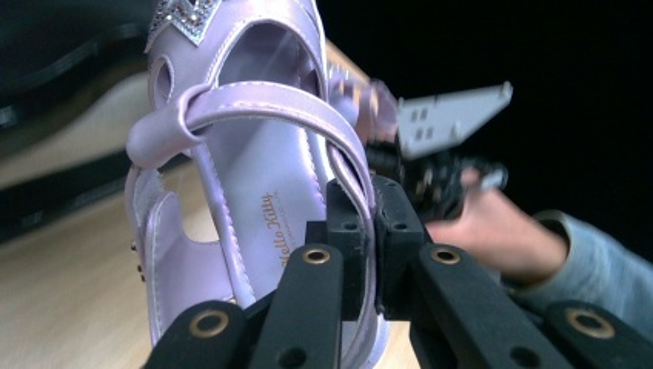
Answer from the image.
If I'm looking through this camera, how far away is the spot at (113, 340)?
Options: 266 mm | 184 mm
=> 184 mm
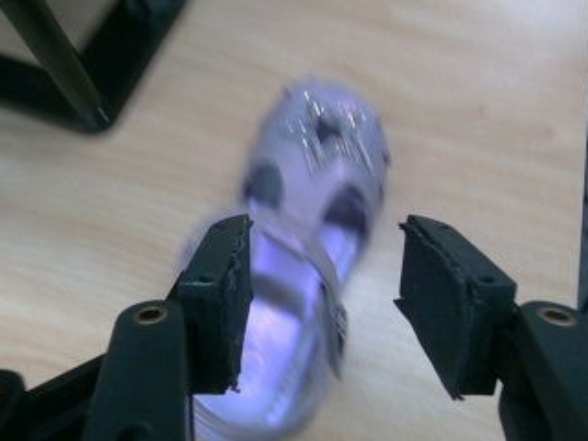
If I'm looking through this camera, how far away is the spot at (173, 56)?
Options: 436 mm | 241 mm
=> 241 mm
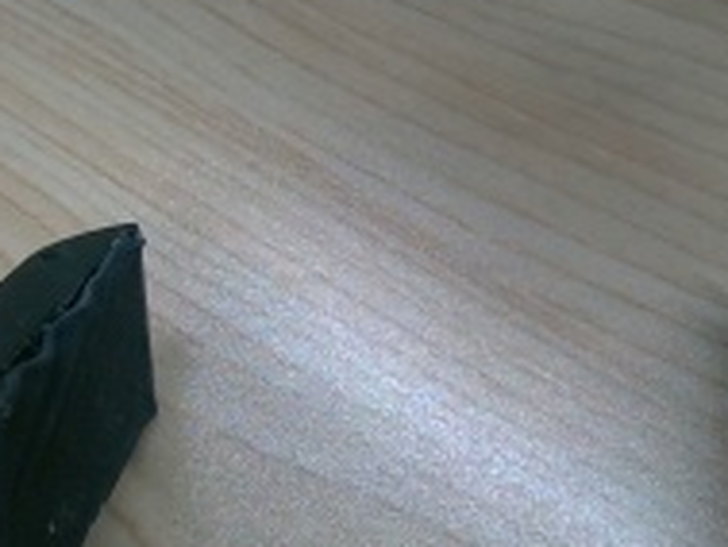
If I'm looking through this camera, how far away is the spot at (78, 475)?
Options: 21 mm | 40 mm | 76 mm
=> 76 mm
